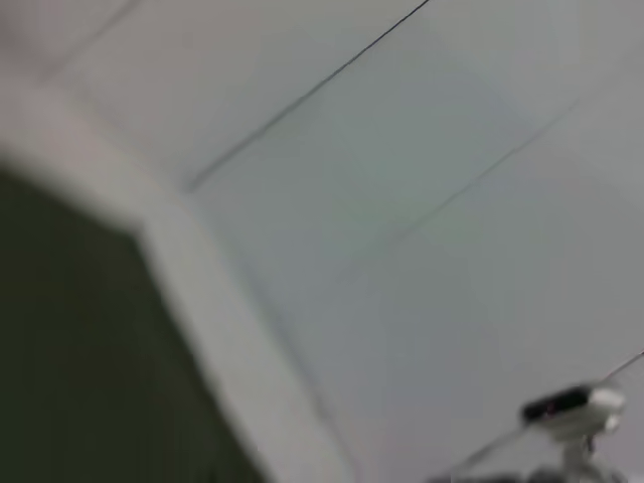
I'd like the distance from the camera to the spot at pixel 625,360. 0.893m
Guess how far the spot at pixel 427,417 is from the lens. 0.966m
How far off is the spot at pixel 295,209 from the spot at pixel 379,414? 0.423m
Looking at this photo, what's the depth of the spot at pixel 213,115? 1.217m
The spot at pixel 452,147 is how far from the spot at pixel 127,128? 0.573m
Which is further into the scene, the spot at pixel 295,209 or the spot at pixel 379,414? the spot at pixel 295,209
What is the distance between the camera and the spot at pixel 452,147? 1.116m
